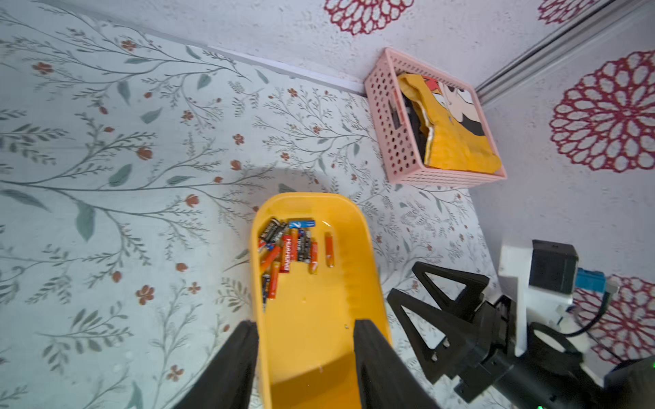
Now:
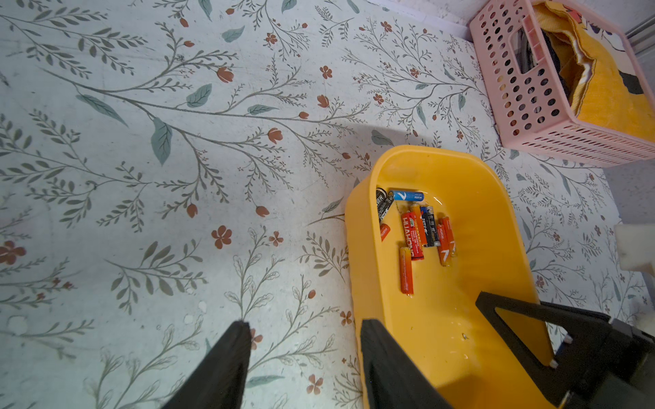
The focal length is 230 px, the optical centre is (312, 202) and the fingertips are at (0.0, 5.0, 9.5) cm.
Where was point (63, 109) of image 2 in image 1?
out of view
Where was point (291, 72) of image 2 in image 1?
[206, 143]
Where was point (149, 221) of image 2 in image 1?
[77, 292]
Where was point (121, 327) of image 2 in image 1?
[53, 386]
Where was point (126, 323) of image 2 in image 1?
[58, 383]
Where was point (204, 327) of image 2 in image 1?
[131, 371]
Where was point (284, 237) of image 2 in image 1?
[201, 285]
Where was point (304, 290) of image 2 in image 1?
[219, 326]
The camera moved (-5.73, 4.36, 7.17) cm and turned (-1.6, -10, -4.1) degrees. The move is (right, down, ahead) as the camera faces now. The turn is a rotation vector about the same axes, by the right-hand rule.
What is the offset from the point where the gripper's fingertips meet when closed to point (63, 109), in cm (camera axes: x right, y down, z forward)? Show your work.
Same point in image 1: out of view, so can't triangulate
Depth by eye ≈ 17.4 cm
Right of the camera ≈ -18.9 cm
Down from the camera ≈ -6.6 cm
Offset = (right, down, depth) − fingertips = (-18.9, -6.6, 17.4) − (0.0, 5.0, 9.5) = (-18.9, -11.6, 7.9) cm
Would closing now pinch that exact spot? no
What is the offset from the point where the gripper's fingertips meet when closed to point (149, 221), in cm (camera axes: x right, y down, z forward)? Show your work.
Same point in image 1: (77, 292)
Lens distortion: small, but non-square pixels can throw off triangulation
Depth by eye ≈ 17.5 cm
Right of the camera = (x − centre x) × depth / focal length = (149 − 312) × 17.5 / 230 = -12.4 cm
Down from the camera = (y − centre y) × depth / focal length = (221 − 202) × 17.5 / 230 = 1.4 cm
Offset = (right, down, depth) − fingertips = (-12.4, 1.4, 17.5) − (0.0, 5.0, 9.5) = (-12.4, -3.6, 8.0) cm
Would closing now pinch that exact spot? no
